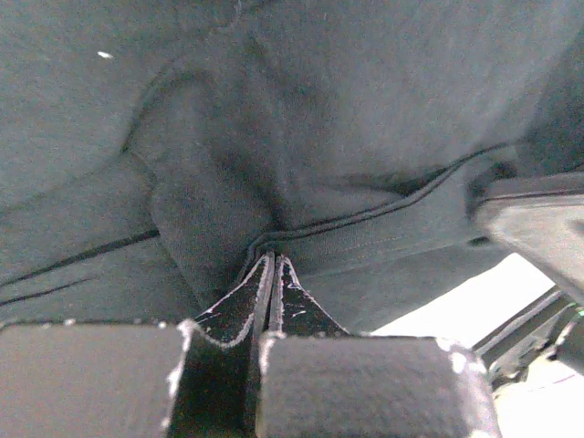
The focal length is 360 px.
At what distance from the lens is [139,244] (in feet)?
0.403

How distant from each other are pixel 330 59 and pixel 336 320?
120 millimetres

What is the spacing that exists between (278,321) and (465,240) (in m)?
0.138

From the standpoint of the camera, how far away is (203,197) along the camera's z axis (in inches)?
4.88

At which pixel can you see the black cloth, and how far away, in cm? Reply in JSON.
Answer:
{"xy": [319, 119], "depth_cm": 13.1}

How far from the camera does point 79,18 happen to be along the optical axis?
0.302 ft

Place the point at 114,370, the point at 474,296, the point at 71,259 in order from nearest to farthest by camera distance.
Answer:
1. the point at 114,370
2. the point at 71,259
3. the point at 474,296

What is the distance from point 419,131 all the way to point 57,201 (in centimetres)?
13.9

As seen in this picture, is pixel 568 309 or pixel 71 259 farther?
pixel 568 309

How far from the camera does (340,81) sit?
0.420 ft

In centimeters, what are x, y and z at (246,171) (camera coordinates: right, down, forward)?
(-1.6, -1.8, 12.7)

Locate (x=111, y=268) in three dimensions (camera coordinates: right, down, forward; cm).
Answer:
(-6.2, 1.6, 12.3)

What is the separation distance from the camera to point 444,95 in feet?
0.496

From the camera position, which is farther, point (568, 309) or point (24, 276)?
point (568, 309)

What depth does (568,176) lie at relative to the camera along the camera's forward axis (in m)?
0.150

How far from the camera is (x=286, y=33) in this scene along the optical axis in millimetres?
113

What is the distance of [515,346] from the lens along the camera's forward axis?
285 millimetres
